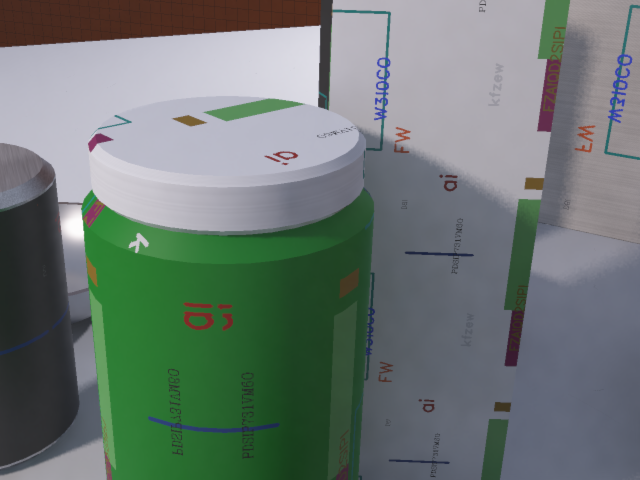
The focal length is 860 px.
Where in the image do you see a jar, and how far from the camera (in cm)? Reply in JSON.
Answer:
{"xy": [229, 289], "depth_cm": 20.4}

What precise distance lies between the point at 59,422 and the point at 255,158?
0.178 meters

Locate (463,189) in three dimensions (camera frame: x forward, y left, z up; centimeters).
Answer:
(27.3, -4.6, 1.6)

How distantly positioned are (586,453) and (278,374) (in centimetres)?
18.1

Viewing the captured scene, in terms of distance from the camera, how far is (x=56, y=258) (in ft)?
1.040

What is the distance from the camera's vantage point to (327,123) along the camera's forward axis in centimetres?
23.7

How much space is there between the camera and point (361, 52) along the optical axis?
256 millimetres

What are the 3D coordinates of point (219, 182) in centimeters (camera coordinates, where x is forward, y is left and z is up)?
(19.6, 2.3, 1.3)

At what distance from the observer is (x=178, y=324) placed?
209mm

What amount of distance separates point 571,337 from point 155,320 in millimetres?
274

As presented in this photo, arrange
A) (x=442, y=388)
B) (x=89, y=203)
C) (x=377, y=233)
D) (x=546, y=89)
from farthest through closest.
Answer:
(x=442, y=388)
(x=377, y=233)
(x=546, y=89)
(x=89, y=203)

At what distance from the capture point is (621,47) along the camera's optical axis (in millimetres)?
496

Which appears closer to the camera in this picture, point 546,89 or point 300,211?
point 300,211

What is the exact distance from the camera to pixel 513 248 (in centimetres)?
28.1

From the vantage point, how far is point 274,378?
0.217 metres

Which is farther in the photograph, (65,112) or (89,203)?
(65,112)

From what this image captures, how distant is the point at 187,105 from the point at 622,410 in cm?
23.8

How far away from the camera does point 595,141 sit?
52.2 centimetres
